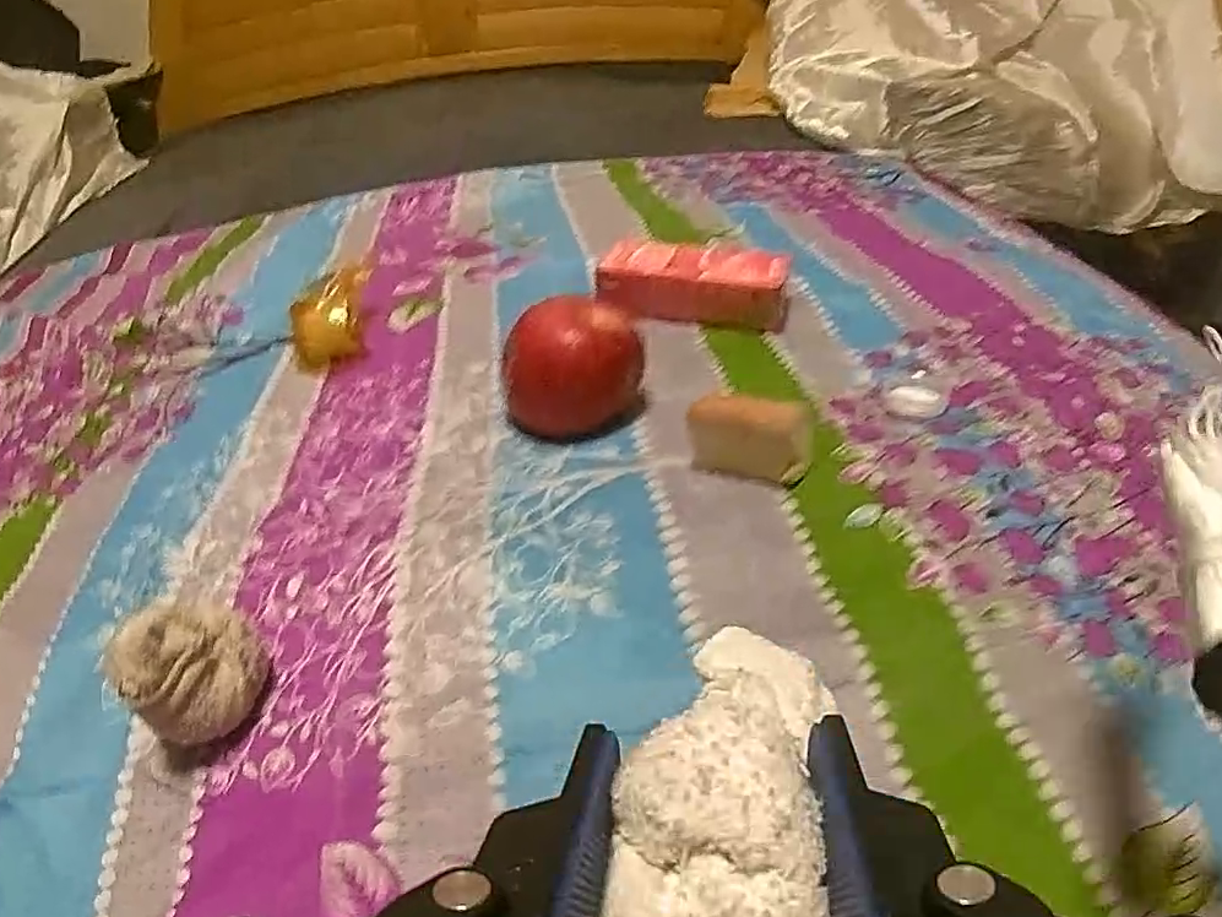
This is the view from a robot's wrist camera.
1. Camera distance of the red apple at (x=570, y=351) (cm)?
37
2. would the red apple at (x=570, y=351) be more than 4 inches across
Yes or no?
No.
